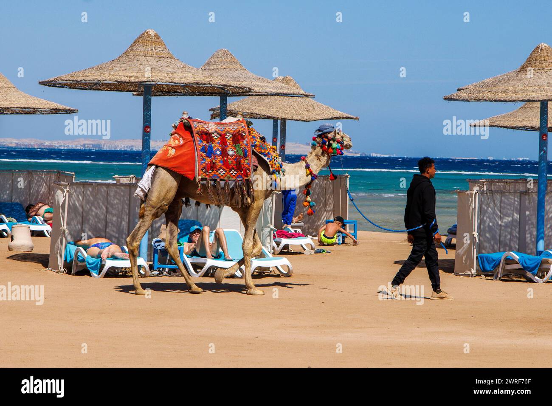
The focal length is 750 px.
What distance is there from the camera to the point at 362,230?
22688 mm

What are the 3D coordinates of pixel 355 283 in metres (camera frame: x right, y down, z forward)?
(1.18, 1.19, 11.15)

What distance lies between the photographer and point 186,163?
936 cm

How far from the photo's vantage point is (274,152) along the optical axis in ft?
33.0

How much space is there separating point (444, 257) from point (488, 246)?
8.86 feet

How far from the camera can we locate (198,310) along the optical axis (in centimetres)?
841

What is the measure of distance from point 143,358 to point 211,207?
664cm

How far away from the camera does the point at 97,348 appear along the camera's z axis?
621 centimetres

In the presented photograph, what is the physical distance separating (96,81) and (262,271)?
12.8 ft

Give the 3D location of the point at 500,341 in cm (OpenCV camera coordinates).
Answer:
(210, 129, 704)

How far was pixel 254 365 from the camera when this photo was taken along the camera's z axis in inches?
226

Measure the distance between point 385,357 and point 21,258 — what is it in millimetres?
8607

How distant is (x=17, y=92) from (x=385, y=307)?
12422mm

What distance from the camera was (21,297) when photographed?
8.95 meters

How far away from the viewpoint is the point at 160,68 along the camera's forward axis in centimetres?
1148

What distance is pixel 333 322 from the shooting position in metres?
7.93

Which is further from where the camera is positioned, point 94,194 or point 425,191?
point 94,194

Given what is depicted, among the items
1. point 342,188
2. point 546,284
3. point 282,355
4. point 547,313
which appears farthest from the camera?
point 342,188

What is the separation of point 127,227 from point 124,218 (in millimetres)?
158

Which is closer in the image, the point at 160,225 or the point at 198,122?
the point at 198,122

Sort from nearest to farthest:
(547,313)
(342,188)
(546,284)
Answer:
(547,313)
(546,284)
(342,188)

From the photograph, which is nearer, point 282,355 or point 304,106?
point 282,355

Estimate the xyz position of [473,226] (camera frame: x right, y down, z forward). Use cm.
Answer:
(315, 38, 1200)
